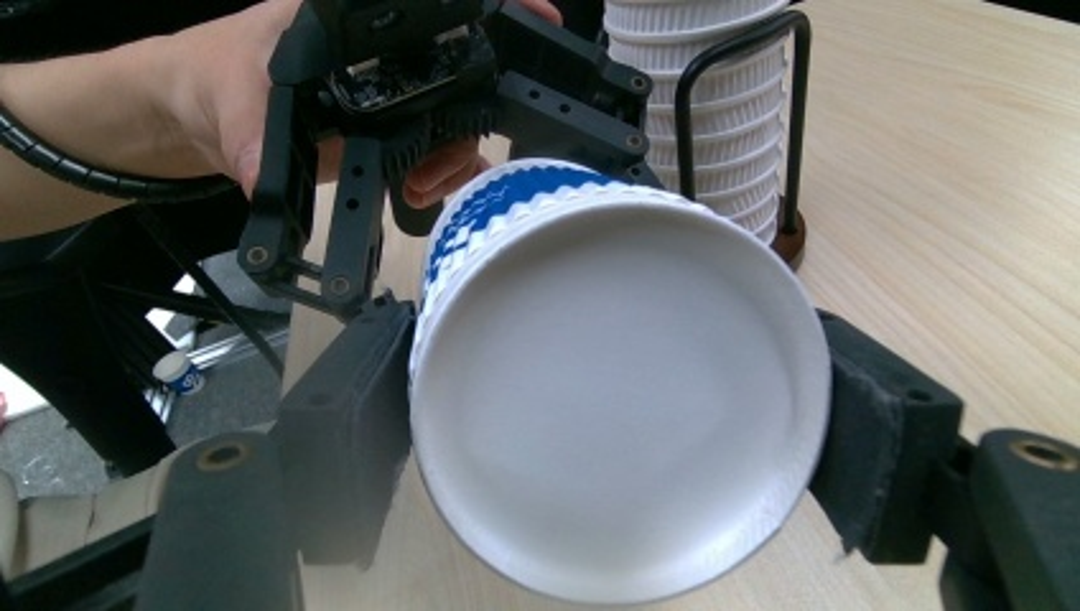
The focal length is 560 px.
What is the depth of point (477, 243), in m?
0.076
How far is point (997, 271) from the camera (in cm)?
26.5
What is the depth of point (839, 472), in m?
0.079
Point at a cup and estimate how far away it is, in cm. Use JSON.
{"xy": [620, 357], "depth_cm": 7.5}
